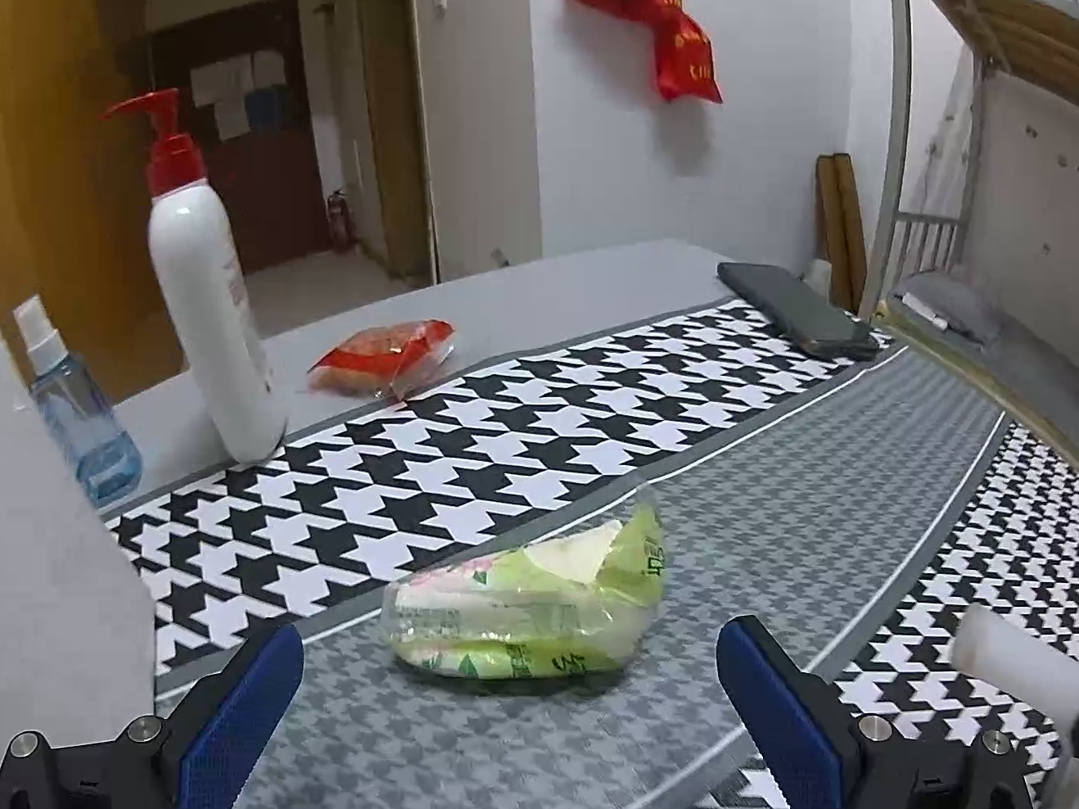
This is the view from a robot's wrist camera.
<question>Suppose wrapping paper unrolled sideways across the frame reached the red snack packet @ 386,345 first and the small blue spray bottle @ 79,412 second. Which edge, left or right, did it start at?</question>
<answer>right</answer>
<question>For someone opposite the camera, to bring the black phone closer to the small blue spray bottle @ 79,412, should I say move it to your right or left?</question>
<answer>right</answer>
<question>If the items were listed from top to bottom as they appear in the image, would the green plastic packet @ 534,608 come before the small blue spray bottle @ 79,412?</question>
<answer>no</answer>
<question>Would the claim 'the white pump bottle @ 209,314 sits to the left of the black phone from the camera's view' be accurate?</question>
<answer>yes</answer>
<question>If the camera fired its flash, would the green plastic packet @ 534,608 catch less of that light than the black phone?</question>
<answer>no</answer>
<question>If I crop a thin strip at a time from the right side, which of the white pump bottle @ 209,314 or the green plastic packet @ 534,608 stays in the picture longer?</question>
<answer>the white pump bottle</answer>
